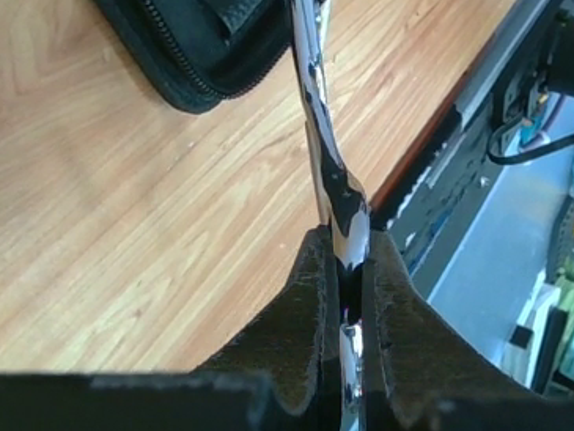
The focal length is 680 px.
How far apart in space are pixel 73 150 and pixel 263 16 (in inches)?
2.67

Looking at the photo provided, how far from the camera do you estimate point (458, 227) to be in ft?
1.606

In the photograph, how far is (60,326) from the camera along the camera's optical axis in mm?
196

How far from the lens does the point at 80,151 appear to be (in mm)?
179

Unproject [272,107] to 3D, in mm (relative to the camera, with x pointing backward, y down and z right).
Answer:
(-244, -39, -5)

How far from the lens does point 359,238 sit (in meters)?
0.129

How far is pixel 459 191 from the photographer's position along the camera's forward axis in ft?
1.527

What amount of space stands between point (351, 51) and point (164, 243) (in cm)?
11.5

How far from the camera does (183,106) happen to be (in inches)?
7.54

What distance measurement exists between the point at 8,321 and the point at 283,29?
111mm

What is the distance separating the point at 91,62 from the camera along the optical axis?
17.2 centimetres

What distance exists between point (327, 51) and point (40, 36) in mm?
128

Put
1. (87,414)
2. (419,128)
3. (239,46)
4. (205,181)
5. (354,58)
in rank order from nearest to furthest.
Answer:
(87,414), (239,46), (205,181), (354,58), (419,128)

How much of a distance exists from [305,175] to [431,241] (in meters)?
0.190

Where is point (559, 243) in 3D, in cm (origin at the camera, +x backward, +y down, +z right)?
(-91.9, 3.9, 37.9)

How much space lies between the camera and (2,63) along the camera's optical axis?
0.498ft

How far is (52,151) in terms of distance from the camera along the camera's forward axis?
0.172m

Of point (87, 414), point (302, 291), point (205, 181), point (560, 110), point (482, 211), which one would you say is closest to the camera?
point (87, 414)

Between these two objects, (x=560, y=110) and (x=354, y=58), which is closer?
(x=354, y=58)

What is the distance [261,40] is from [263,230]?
89mm

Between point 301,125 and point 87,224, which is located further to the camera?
point 301,125

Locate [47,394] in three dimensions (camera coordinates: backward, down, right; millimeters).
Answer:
(-36, 9, -12)

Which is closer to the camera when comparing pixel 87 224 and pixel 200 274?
pixel 87 224
